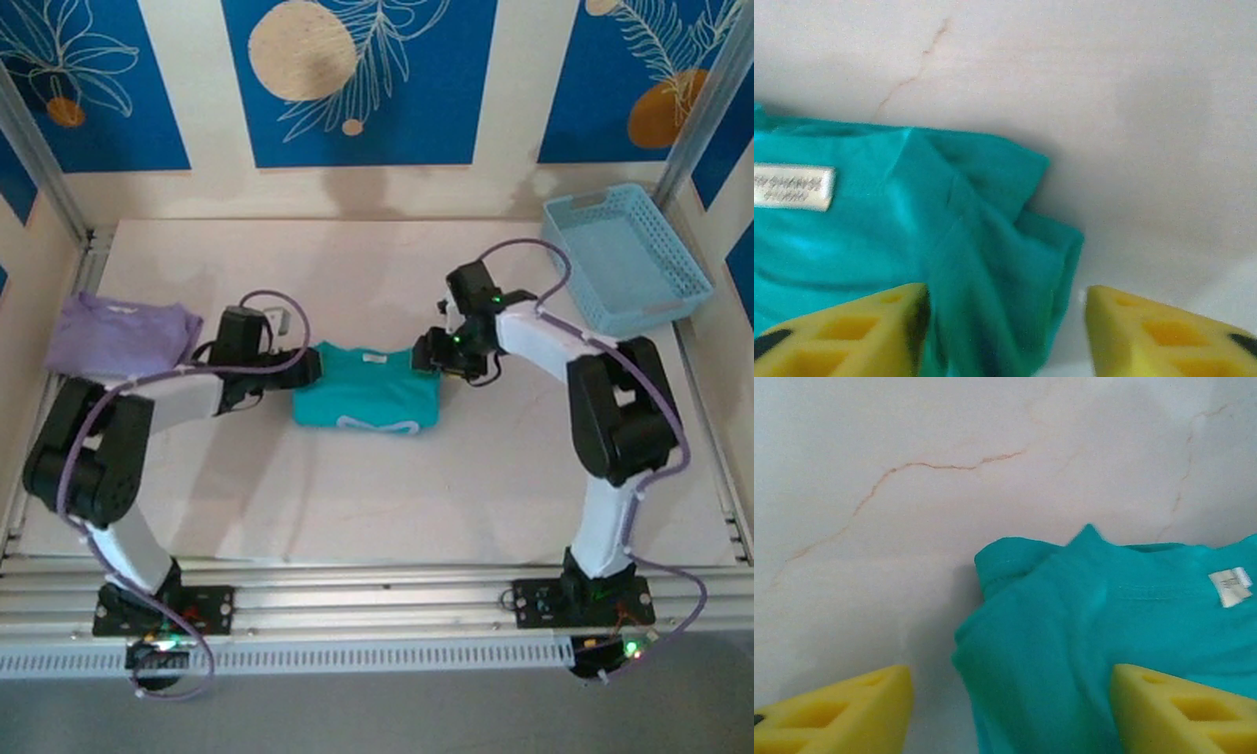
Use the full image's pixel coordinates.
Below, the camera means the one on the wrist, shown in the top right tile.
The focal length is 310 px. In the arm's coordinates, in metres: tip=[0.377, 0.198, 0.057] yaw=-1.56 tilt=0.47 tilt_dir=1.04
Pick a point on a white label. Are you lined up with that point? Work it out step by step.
White label: pixel (792, 187)
Where the gripper would land: (1017, 287)
Error right in the image ≈ -0.091 m
Error up in the image ≈ 0.027 m
Image right, in the arm's axes = (cos(yaw), sin(yaw)) = (cos(-1.56), sin(-1.56)) = (0.011, -1.000)
Image up, in the arm's axes = (-sin(yaw), cos(yaw)) = (1.000, 0.011)
Move = error right * image right + error up * image up = -0.091 * (0.011, -1.000) + 0.027 * (1.000, 0.011) = (0.026, 0.091) m
New position = tip + move = (0.377, 0.198) + (0.026, 0.091) = (0.403, 0.289) m
Length of the move = sqrt(0.026^2 + 0.091^2) = 0.095 m
Lined up (within 0.02 m)? 0.095 >= 0.02, so no
